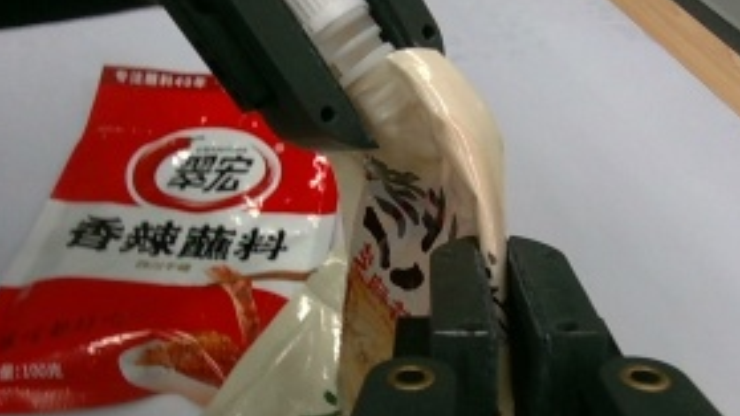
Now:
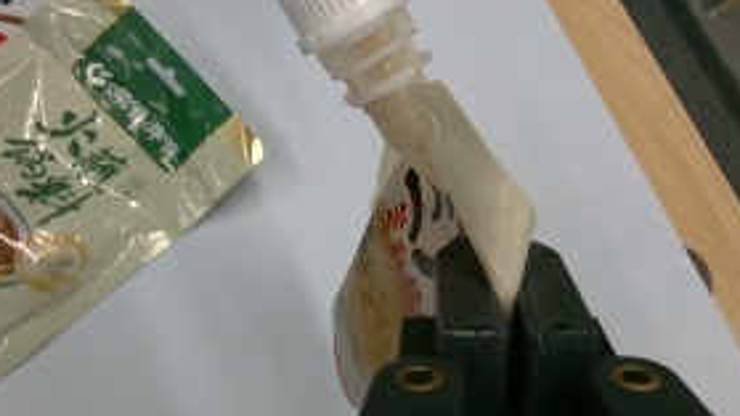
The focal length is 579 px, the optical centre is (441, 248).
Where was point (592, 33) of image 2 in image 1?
out of view
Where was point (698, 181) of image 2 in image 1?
out of view
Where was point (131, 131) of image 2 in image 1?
hidden
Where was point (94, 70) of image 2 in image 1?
hidden
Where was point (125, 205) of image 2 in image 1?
out of view
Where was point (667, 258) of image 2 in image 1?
out of view
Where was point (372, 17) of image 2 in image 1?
moved
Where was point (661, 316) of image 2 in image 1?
out of view
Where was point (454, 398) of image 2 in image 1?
on the gripper
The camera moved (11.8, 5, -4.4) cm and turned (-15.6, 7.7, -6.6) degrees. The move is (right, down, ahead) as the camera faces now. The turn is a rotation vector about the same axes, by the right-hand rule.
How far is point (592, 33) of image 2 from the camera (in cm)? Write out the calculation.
Same point in image 1: out of view, so can't triangulate
Depth by eye ≈ 46.2 cm
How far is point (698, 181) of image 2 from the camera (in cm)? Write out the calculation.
Same point in image 1: out of view, so can't triangulate
Depth by eye ≈ 44.3 cm
